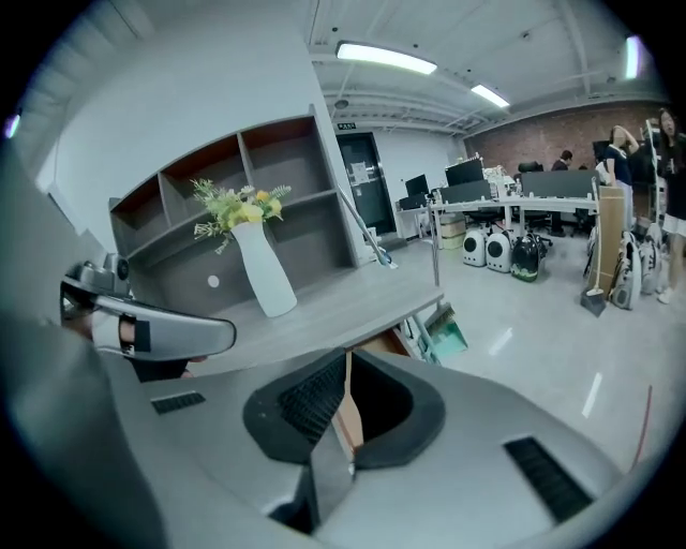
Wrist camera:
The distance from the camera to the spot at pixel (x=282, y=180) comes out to 0.5 m.
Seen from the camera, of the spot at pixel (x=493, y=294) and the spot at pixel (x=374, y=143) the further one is the spot at pixel (x=374, y=143).
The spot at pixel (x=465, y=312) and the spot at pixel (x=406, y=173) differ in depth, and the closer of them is the spot at pixel (x=465, y=312).
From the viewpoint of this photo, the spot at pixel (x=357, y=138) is 3.0 m away.
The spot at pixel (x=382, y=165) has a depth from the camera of 3.2 m.
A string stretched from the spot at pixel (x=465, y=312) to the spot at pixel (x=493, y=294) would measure 0.4 m.
